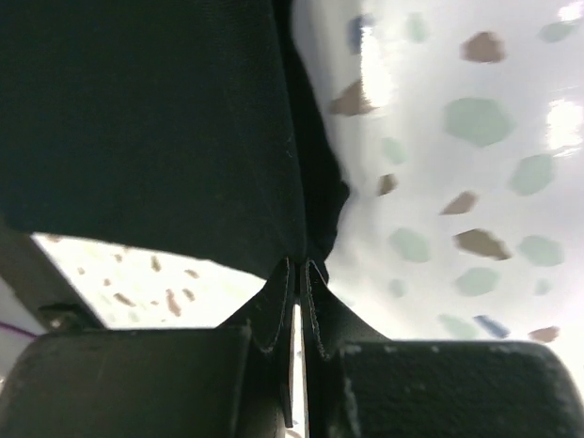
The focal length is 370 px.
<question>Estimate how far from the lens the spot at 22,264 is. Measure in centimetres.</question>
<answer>34.7 cm.</answer>
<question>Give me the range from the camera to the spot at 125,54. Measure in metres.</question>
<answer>0.160 m.</answer>
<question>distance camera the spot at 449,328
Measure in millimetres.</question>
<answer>173 mm.</answer>
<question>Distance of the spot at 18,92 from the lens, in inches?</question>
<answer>8.1 in.</answer>
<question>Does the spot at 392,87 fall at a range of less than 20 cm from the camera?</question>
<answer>Yes.</answer>
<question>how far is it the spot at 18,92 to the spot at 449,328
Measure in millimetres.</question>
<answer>259 mm.</answer>
